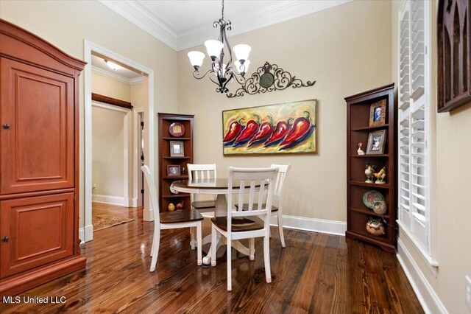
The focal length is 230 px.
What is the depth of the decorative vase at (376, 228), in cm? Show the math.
Opposite edges: (365, 227), (384, 227)
True size ≈ 21.9 cm
Size in the image = 384 − 365 = 19 px
Distance = focal length × true size ÷ size in the image = 230 × 21.9 ÷ 19 = 265.1 cm
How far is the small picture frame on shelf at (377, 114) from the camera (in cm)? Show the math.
Opposite edges: (379, 100), (377, 126)
True size ≈ 29.7 cm
Size in the image = √((379 − 377)² + (126 − 100)²) = 26 px
Distance = focal length × true size ÷ size in the image = 230 × 29.7 ÷ 26 = 262.7 cm
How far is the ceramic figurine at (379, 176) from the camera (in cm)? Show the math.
Opposite edges: (383, 166), (383, 183)
True size ≈ 19.2 cm
Size in the image = 183 − 166 = 17 px
Distance = focal length × true size ÷ size in the image = 230 × 19.2 ÷ 17 = 259.8 cm
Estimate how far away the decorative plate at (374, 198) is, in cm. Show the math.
Opposite edges: (365, 206), (382, 193)
True size ≈ 24.8 cm
Size in the image = √((382 − 365)² + (206 − 193)²) = 21 px
Distance = focal length × true size ÷ size in the image = 230 × 24.8 ÷ 21 = 271.6 cm
